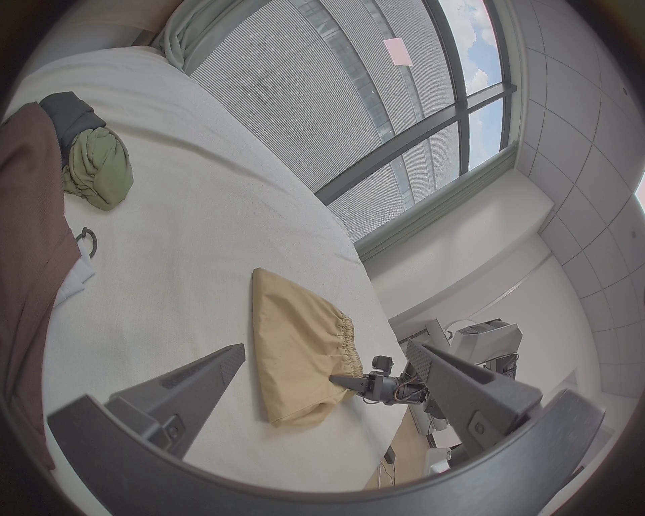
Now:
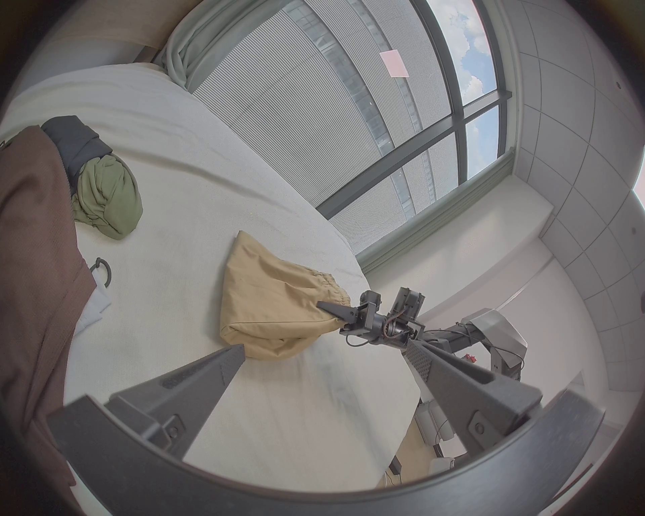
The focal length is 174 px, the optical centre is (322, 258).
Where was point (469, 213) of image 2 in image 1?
[469, 205]
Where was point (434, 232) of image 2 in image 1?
[432, 223]
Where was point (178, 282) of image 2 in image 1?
[167, 254]
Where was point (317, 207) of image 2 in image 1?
[316, 192]
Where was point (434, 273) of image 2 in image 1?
[431, 264]
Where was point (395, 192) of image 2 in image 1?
[395, 181]
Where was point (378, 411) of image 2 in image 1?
hidden
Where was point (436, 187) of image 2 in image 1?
[436, 177]
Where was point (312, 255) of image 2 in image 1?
[309, 238]
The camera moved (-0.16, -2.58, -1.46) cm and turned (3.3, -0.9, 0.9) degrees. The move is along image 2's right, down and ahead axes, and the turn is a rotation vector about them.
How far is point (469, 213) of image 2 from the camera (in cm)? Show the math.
Match in image 1: (469, 205)
Lens distortion: too large to triangulate
Estimated depth ≈ 176.4 cm
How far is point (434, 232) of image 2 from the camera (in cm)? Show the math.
Match in image 1: (432, 223)
Lens distortion: too large to triangulate
Estimated depth ≈ 195.3 cm
